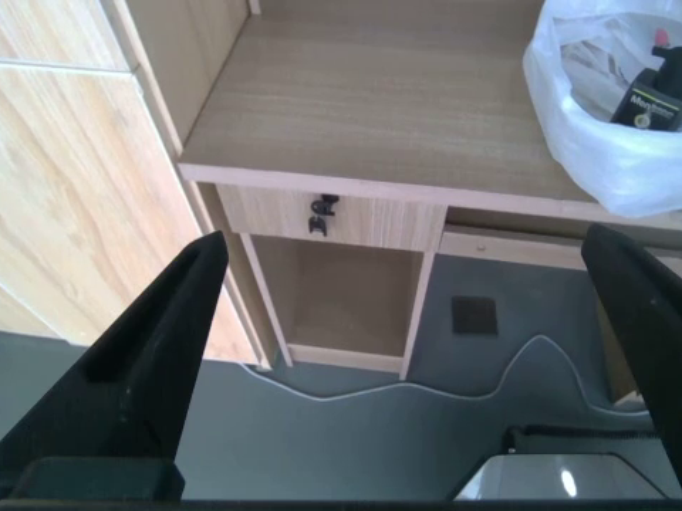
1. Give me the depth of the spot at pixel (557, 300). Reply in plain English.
I'd estimate 122.5 cm.
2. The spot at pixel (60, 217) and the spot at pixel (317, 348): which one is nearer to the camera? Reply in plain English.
The spot at pixel (60, 217) is nearer the lens.
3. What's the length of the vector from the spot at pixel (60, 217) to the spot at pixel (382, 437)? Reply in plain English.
roughly 76.5 cm
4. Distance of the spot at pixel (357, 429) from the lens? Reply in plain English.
It's about 105.7 cm away.
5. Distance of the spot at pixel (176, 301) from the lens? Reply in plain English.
The depth is 10.3 cm.
